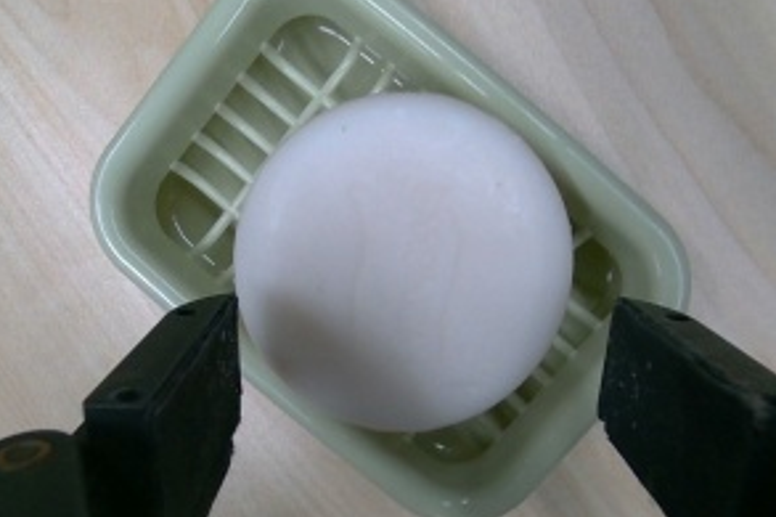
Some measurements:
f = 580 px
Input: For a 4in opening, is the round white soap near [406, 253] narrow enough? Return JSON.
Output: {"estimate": true}
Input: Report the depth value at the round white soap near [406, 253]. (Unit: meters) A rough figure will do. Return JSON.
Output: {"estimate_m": 0.10}
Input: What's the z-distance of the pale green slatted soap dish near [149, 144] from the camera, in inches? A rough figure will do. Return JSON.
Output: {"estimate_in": 5}
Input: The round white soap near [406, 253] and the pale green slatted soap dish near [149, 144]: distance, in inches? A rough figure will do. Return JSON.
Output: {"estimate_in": 3}
